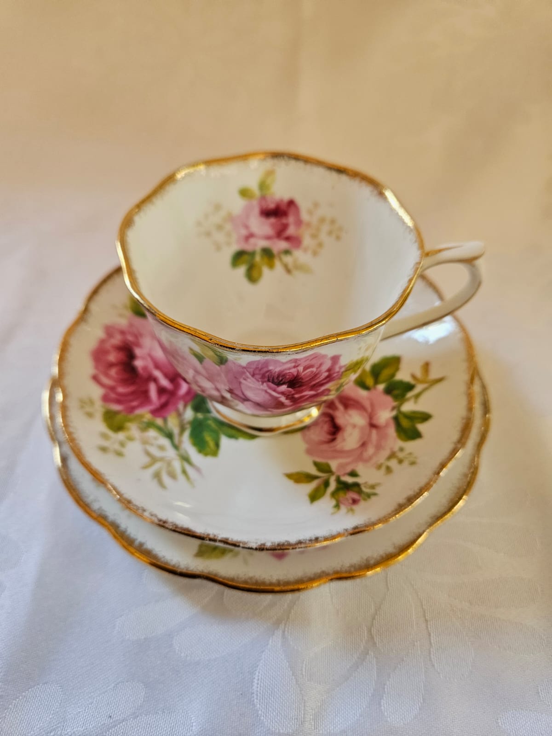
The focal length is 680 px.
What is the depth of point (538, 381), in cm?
26.0
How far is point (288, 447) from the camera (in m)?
0.221
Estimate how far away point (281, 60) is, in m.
0.311
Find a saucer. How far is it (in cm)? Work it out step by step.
Pixel: (257, 561)
Edges: (77, 502), (452, 513)
Apparent size = √((452 - 77)² + (513 - 502)²) = 375 px
Real size ≈ 10.9 cm
Distance = focal length · real size / apparent size = 680 · 10.9 / 375 = 19.8 cm
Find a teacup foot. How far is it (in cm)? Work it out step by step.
Pixel: (267, 422)
Edges: (213, 413), (313, 420)
Apparent size = √((313 - 213)² + (420 - 413)²) = 100 px
Real size ≈ 3.4 cm
Distance = focal length · real size / apparent size = 680 · 3.4 / 100 = 23.1 cm
